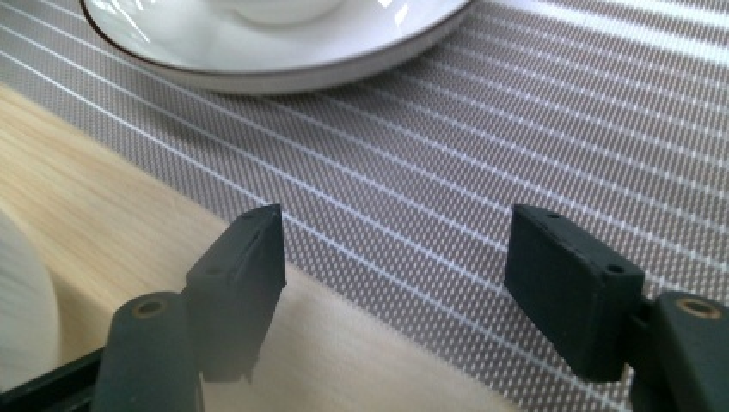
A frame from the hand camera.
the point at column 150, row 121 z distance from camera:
155 mm
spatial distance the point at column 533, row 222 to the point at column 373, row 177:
62 mm
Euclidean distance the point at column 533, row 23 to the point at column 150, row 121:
172 mm
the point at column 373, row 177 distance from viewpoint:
132 mm
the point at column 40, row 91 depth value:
170 mm
